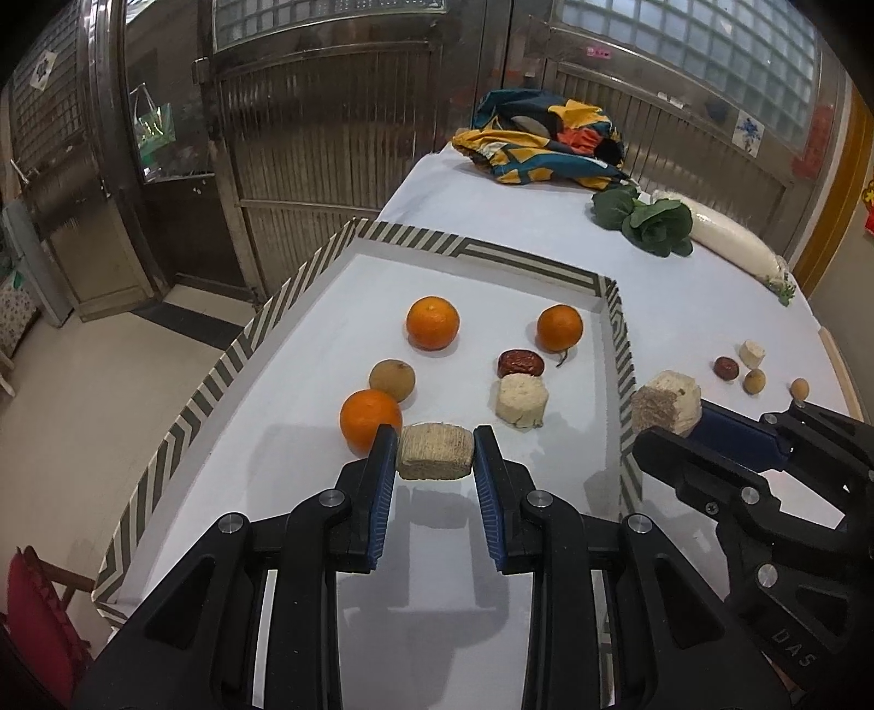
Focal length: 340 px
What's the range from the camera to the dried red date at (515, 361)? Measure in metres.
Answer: 0.199
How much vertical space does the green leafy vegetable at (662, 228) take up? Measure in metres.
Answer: 0.065
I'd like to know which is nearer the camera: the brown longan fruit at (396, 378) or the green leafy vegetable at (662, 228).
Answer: brown longan fruit
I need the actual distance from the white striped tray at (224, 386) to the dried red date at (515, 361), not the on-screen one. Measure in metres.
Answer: 0.171
